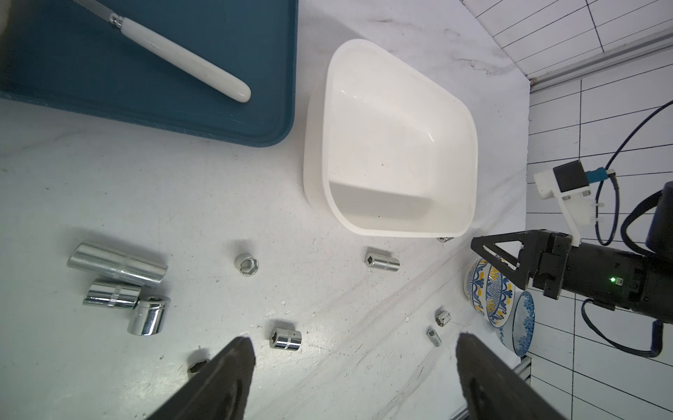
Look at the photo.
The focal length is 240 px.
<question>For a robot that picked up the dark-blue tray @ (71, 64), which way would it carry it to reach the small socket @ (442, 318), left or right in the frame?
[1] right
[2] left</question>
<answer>1</answer>
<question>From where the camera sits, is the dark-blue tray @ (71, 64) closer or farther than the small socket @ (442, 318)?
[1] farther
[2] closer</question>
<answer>2</answer>
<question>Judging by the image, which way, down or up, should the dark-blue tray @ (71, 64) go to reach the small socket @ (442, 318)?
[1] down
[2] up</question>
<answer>1</answer>
